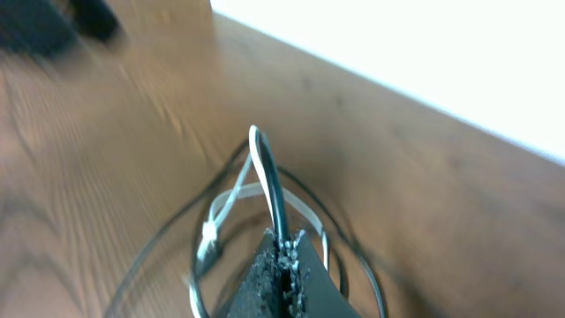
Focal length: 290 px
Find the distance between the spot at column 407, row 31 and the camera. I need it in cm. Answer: About 44.0 centimeters from the camera.
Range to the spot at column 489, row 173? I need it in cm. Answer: Maybe 34.9 centimeters.
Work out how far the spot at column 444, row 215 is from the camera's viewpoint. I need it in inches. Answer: The camera is 12.2 inches from the spot at column 444, row 215.
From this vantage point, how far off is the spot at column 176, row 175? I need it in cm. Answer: It's roughly 36.8 centimeters from the lens.
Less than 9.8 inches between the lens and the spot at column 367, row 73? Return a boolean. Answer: False
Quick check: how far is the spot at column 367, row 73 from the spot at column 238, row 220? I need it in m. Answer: About 0.374 meters apart.
